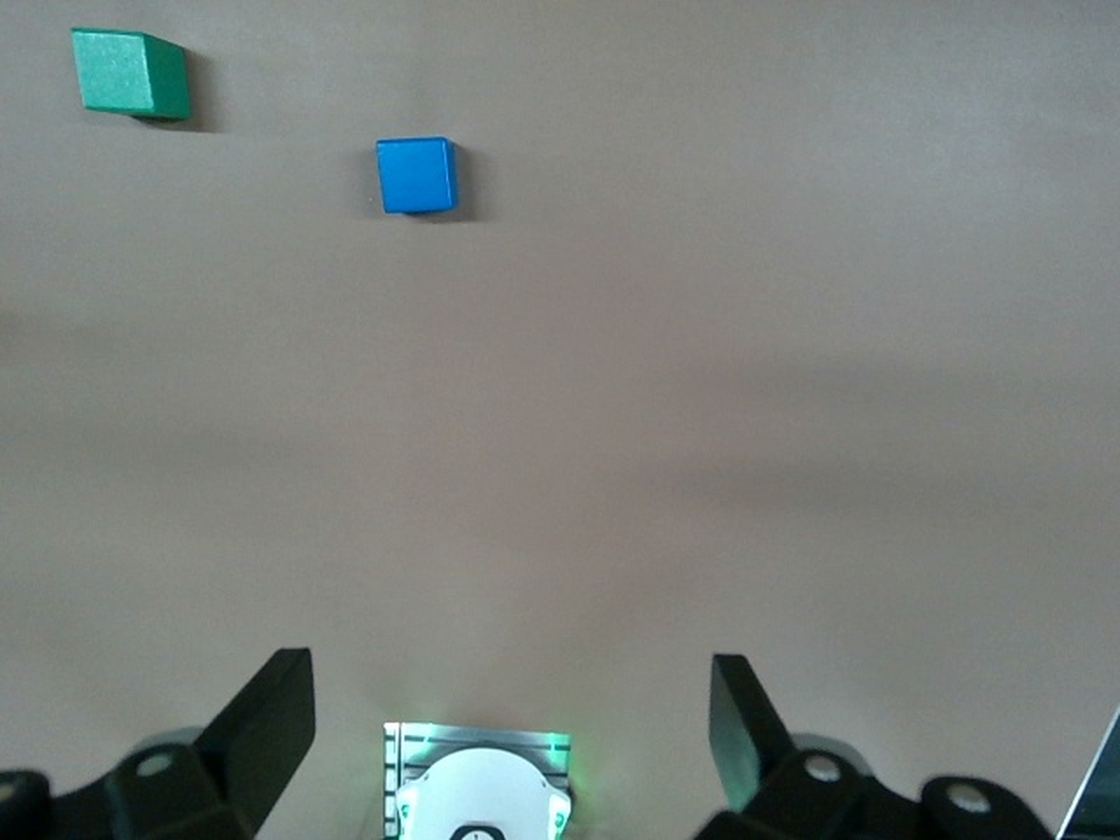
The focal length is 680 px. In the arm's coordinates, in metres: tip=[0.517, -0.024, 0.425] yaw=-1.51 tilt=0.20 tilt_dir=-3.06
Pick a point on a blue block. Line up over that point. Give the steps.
Blue block: at (413, 165)
Spot straight below the gripper: (543, 338)
Error right in the picture: about -0.089 m
Error up in the picture: about 0.136 m
Picture right, in the arm's axes = (cos(yaw), sin(yaw)) = (cos(-1.51), sin(-1.51)) = (0.061, -0.998)
Picture up, in the arm's axes = (-sin(yaw), cos(yaw)) = (0.998, 0.061)
Move = error right * picture right + error up * picture up = -0.089 * (0.061, -0.998) + 0.136 * (0.998, 0.061) = (0.130, 0.097) m
Goal = tip + move = (0.517, -0.024) + (0.130, 0.097) = (0.647, 0.073) m
Length of the move = sqrt(0.130^2 + 0.097^2) = 0.162 m
Lined up before moving (within 0.02 m)? 0.162 >= 0.02, so no
